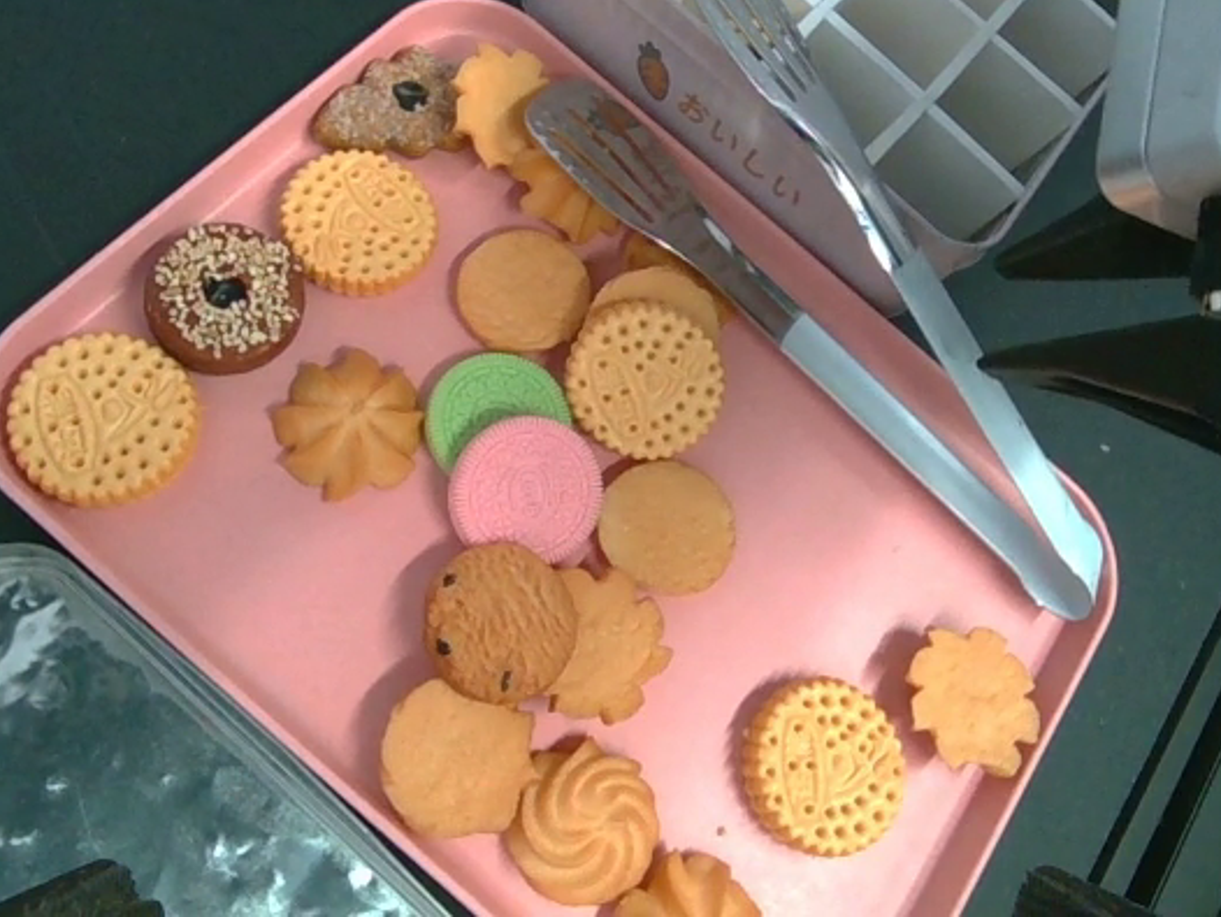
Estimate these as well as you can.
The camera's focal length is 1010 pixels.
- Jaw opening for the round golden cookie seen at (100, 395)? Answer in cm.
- approximately 4.8 centimetres
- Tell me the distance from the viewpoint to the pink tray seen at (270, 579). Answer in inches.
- approximately 10.9 inches
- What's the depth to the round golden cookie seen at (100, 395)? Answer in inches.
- approximately 10.7 inches
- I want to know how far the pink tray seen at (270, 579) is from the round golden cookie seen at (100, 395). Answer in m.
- approximately 0.067 metres
